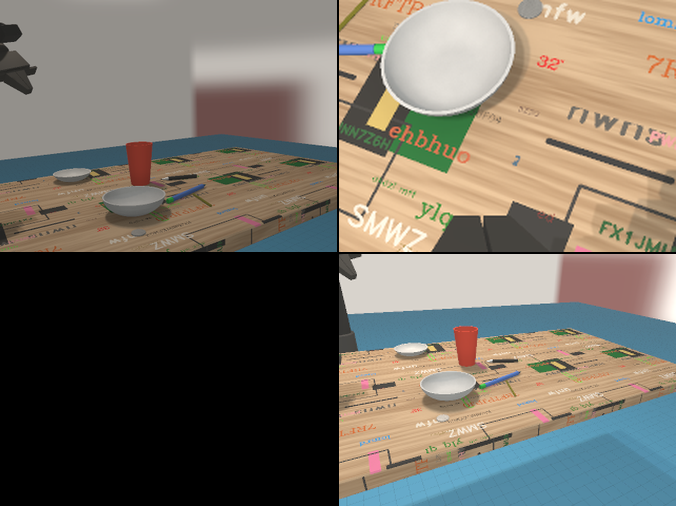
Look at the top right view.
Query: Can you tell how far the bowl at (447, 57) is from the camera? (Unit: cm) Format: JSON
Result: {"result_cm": 41.3}
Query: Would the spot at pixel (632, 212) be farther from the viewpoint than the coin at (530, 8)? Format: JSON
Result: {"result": false}
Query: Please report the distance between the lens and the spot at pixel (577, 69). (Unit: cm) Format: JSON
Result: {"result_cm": 39.6}
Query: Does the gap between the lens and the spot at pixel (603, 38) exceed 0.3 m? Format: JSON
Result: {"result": true}
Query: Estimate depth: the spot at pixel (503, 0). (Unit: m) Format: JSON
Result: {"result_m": 0.441}
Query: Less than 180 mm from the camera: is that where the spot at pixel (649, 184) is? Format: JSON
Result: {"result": false}
